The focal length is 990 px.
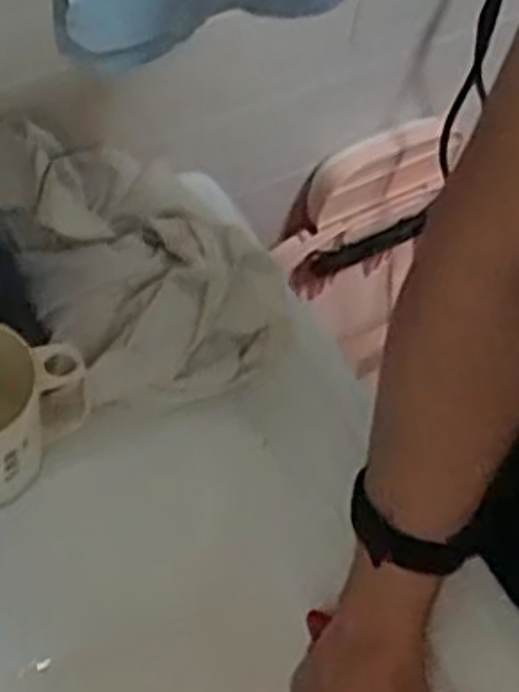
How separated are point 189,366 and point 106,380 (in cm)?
5.6

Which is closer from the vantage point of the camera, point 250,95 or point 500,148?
point 500,148

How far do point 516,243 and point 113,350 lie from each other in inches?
11.83

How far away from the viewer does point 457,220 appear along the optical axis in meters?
0.402

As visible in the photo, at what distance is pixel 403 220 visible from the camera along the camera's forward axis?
917 mm

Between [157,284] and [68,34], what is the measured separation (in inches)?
9.45

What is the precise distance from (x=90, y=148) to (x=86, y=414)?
18.2 cm

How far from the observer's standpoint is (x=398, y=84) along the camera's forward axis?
31.30 inches

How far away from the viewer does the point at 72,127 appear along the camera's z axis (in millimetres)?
649

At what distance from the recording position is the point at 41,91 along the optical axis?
0.604 metres

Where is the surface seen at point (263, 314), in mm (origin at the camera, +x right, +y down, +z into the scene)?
(2, -21, 653)

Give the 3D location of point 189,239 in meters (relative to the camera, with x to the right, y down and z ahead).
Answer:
(-0.046, -0.070, 0.650)

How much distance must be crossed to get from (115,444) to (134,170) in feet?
0.615

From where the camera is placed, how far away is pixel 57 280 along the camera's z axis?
2.034 feet

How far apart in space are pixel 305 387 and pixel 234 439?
0.194 ft

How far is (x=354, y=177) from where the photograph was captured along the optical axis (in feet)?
2.662

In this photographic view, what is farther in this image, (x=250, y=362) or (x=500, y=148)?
(x=250, y=362)

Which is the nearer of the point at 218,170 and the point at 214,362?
the point at 214,362

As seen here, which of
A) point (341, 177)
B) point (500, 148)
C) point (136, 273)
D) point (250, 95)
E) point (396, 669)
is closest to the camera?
point (500, 148)

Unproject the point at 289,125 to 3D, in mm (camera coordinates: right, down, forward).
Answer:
(24, -174, 774)

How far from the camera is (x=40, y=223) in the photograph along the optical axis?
61.7 centimetres

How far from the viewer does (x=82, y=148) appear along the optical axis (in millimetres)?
668

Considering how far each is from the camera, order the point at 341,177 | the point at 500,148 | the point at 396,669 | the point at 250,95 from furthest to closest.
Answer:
the point at 341,177, the point at 250,95, the point at 396,669, the point at 500,148
